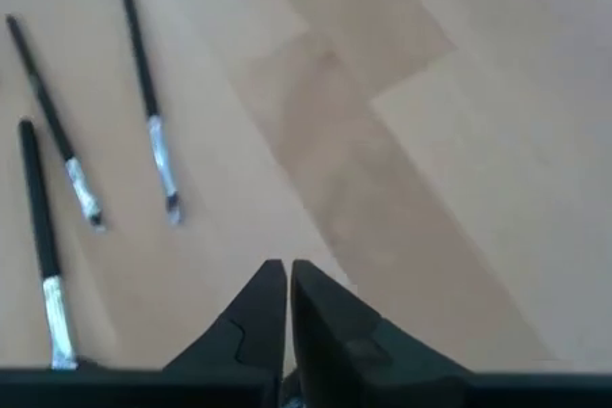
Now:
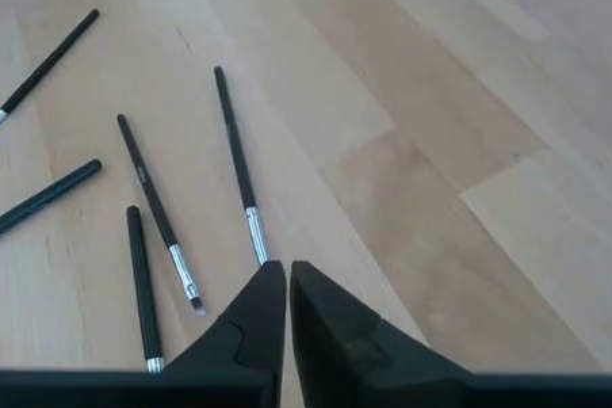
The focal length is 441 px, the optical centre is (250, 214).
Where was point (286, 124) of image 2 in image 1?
[194, 24]
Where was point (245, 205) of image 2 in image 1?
[148, 114]
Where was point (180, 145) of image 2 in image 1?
[78, 50]
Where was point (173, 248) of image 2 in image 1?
[71, 163]
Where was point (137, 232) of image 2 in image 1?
[31, 148]
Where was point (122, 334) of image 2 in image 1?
[17, 256]
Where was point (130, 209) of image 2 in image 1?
[23, 123]
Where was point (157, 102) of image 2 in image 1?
[52, 0]
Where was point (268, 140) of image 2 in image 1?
[175, 43]
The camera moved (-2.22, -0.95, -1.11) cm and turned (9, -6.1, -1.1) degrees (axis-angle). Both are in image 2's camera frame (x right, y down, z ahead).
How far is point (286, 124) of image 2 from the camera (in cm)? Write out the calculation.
In image 1: (194, 24)
Lens distortion: small
With the camera's turn undone = (194, 24) rotated by (-9, 6.1, 1.1) degrees = (246, 102)
Disparity in x = 246 - 286 = -40 px
Pixels from centre = 246 - 250 = -4 px
Depth = (focal length * move right - pixels from centre * move ahead) / disparity = (441 * (-2.22) - (-4) * (-1.11)) / (-40) = (-979.02 - 4.44) / (-40) = -983.46 / (-40) = 24.6 cm
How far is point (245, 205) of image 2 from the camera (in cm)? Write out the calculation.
In image 1: (148, 114)
Lens distortion: small
With the camera's turn undone = (148, 114) rotated by (-9, 6.1, 1.1) degrees = (199, 185)
Disparity in x = 199 - 245 = -46 px
Pixels from centre = 199 - 250 = -51 px
Depth = (focal length * move right - pixels from centre * move ahead) / disparity = (441 * (-2.22) - (-51) * (-1.11)) / (-46) = (-979.02 - 56.61) / (-46) = -1035.63 / (-46) = 22.5 cm
